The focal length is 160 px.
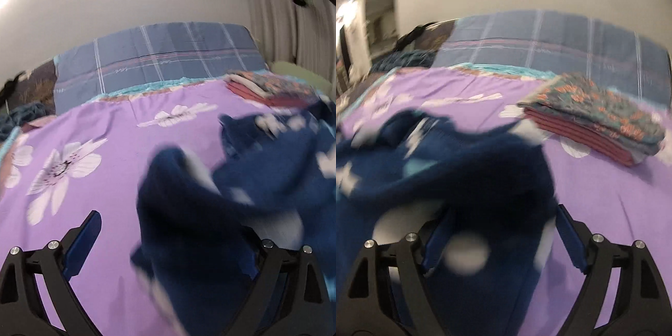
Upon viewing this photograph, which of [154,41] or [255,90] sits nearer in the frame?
[255,90]

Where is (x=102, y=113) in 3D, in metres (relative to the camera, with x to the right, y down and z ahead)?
(-0.237, -0.199, 0.519)

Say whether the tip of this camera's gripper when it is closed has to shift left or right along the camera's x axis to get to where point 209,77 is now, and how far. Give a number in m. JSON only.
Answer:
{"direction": "right", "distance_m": 0.258}

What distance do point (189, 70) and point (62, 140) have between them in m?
0.77

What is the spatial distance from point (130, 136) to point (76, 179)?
0.440ft

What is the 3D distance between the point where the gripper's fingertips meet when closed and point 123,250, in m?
0.07

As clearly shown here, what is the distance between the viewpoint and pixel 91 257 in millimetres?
146

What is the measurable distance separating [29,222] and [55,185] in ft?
0.32

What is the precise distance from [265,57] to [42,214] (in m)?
1.85

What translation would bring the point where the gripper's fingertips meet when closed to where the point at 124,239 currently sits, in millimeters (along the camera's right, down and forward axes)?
(-42, 42, 28)

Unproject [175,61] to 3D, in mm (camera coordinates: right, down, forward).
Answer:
(50, -607, 764)

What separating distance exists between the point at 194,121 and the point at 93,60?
2.556ft

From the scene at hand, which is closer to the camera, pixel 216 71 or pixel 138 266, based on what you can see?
pixel 138 266

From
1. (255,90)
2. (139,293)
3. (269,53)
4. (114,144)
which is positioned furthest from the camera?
(269,53)

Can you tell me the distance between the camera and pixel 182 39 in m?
0.75

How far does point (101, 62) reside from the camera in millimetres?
677

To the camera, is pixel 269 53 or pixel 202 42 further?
pixel 269 53

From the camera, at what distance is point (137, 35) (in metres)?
0.69

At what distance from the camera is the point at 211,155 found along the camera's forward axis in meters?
0.23

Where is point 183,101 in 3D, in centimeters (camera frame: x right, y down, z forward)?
(6.1, -25.9, 58.2)

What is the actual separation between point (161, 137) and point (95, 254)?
210 mm

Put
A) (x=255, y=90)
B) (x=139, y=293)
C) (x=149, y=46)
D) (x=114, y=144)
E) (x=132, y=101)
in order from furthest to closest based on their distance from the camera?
(x=149, y=46) → (x=132, y=101) → (x=255, y=90) → (x=114, y=144) → (x=139, y=293)

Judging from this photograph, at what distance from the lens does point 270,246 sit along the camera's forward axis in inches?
2.56

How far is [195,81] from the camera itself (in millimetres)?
762

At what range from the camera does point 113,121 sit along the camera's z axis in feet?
1.65

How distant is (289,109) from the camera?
314 mm

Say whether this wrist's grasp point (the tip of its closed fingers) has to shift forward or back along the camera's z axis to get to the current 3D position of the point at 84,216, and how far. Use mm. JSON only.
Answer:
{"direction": "forward", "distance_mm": 60}
